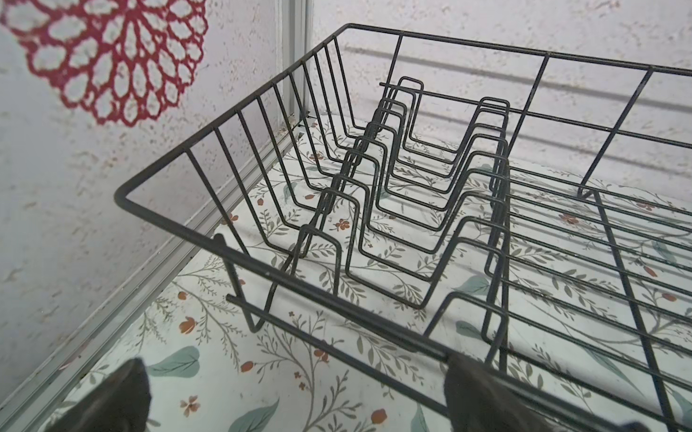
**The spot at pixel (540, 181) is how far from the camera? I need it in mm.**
351 millimeters

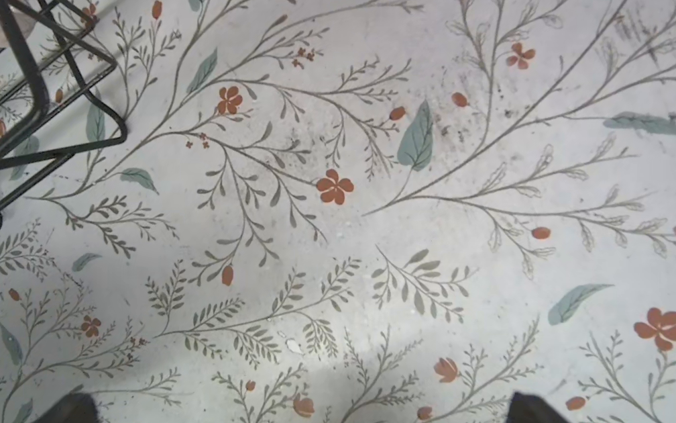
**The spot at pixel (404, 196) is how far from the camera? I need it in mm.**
239 millimeters

